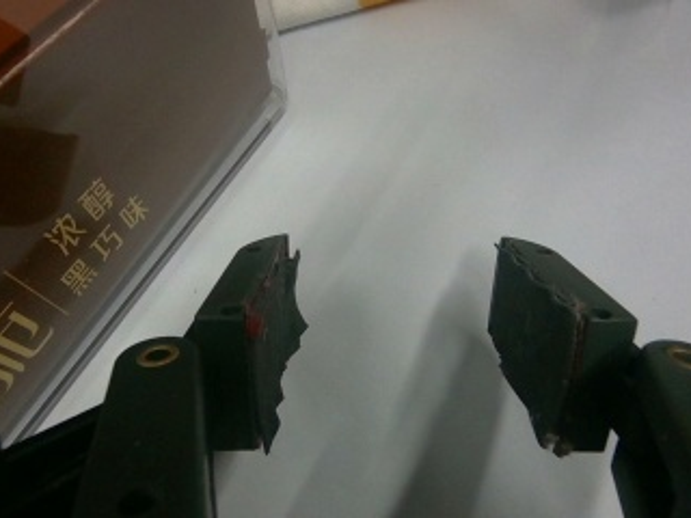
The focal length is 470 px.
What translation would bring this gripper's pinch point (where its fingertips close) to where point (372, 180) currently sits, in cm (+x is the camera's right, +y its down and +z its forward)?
(-0.3, -2.9, 2.1)

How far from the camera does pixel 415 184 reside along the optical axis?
0.433ft

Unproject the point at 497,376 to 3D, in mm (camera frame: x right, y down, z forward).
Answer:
(35, 27, 107)

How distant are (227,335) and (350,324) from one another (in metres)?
0.050

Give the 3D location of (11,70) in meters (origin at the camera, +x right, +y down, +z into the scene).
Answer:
(-0.050, -0.028, 0.070)

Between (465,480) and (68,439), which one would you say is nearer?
(68,439)

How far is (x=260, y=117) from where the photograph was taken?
13.4 centimetres

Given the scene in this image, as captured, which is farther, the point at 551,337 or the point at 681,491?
the point at 551,337

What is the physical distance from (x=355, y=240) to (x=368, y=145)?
0.033 m

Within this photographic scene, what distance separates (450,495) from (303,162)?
93mm

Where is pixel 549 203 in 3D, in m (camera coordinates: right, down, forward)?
(0.056, -0.015, 0.128)

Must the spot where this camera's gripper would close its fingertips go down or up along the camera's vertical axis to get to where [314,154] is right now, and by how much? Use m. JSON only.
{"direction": "up", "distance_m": 0.037}

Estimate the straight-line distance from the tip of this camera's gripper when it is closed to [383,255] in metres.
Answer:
0.012

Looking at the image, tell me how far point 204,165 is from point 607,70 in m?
0.131

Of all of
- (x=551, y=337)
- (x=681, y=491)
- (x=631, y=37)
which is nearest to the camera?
(x=681, y=491)

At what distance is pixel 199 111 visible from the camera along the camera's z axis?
11.0 cm

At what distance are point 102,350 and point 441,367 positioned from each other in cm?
8.0

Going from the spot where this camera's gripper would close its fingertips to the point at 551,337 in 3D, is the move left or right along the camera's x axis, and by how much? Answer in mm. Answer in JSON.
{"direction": "right", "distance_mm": 20}

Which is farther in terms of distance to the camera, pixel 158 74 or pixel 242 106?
pixel 242 106

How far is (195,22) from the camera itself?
0.323 ft

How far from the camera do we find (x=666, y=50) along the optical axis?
0.504ft

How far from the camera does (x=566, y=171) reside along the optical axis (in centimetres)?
13.3

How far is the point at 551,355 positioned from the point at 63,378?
0.099m

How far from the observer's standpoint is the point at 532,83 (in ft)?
0.487

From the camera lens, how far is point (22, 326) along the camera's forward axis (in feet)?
0.285

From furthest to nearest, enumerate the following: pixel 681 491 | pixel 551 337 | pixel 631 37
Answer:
1. pixel 631 37
2. pixel 551 337
3. pixel 681 491

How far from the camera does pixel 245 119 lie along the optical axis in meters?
0.127
